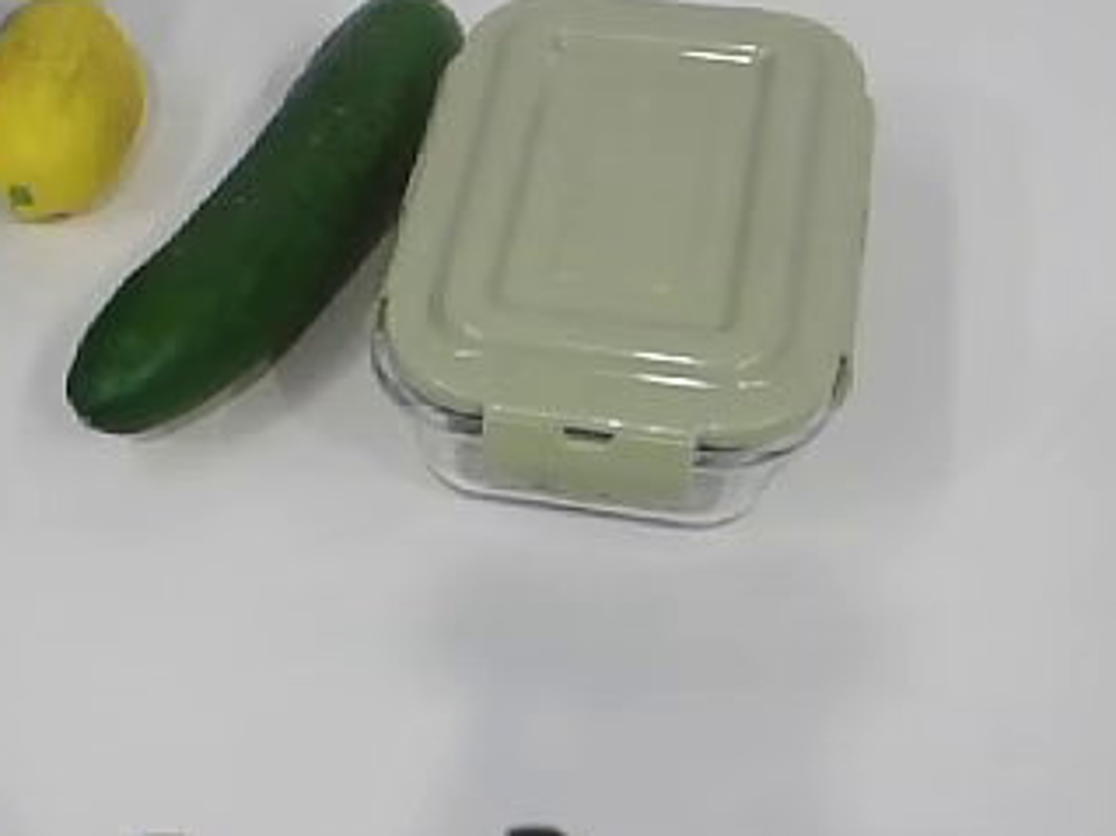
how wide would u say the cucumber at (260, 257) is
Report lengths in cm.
4.0
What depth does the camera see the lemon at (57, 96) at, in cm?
45.8
